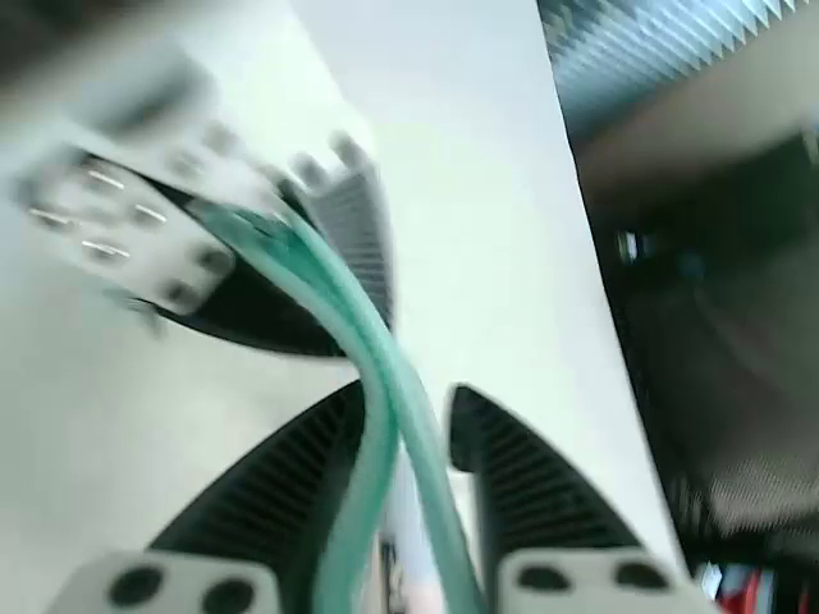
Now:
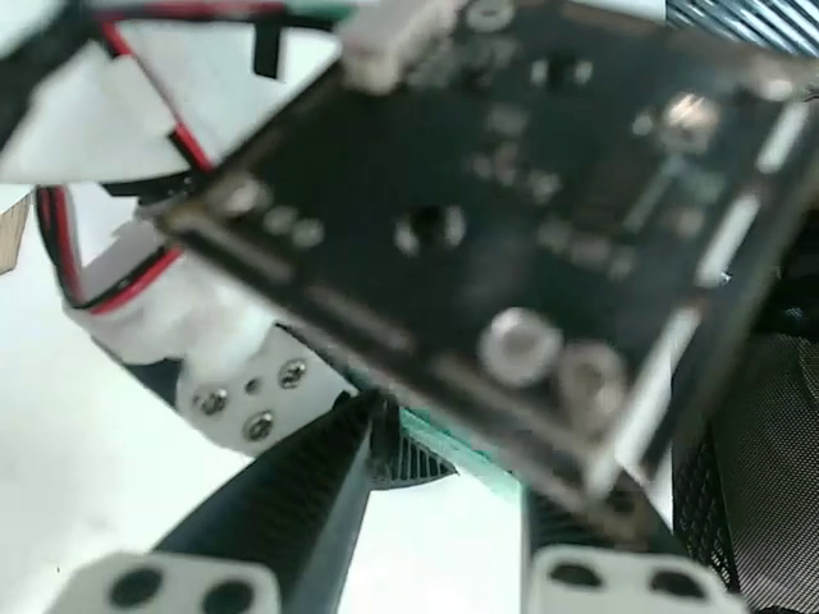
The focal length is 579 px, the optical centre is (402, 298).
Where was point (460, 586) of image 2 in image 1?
hidden
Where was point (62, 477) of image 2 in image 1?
[49, 502]
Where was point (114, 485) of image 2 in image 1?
[110, 495]
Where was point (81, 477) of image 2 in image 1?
[70, 496]
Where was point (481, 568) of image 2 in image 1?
hidden
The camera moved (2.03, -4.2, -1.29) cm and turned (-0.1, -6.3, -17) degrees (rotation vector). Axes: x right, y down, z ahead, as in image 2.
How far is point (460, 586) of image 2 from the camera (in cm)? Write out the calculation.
Same point in image 1: hidden, so can't triangulate
Depth by eye ≈ 40.1 cm
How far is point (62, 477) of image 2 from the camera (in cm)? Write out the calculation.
Same point in image 1: (49, 502)
Lens distortion: small
With the camera's turn undone = (49, 502) rotated by (0.1, 6.3, 17) degrees = (90, 392)
Parallax in y = 392 - 477 = -85 px
Pixels from centre = 392 - 298 = 94 px
Depth = (focal length * move down - pixels from centre * move ahead) / parallax = (579 * (-4.2) - 94 * (-1.29)) / (-85) = (-2431.8 - (-121.26)) / (-85) = -2310.54 / (-85) = 27.2 cm
